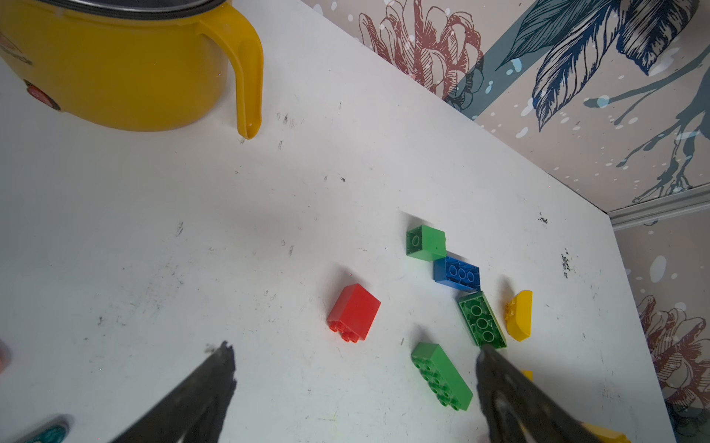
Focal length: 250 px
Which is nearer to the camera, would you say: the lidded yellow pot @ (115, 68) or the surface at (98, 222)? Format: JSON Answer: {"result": "lidded yellow pot @ (115, 68)"}
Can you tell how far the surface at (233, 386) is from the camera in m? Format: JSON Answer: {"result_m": 0.095}
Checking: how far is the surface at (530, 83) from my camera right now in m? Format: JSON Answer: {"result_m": 0.471}
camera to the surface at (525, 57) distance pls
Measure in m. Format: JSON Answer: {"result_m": 0.436}
